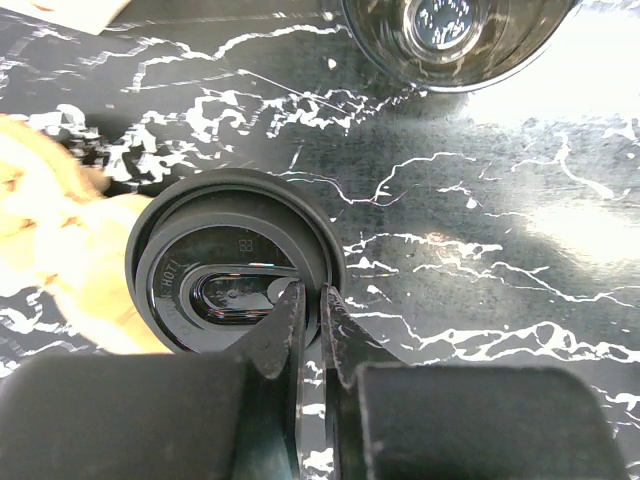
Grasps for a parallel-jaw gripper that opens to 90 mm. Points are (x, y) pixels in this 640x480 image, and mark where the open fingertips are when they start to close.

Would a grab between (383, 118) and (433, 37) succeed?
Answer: Yes

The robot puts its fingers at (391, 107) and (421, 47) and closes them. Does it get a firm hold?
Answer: Yes

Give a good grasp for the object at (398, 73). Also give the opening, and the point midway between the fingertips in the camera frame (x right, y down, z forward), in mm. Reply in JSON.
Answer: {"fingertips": [[394, 99], [417, 56]], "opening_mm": 27, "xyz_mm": [52, -100, 236]}

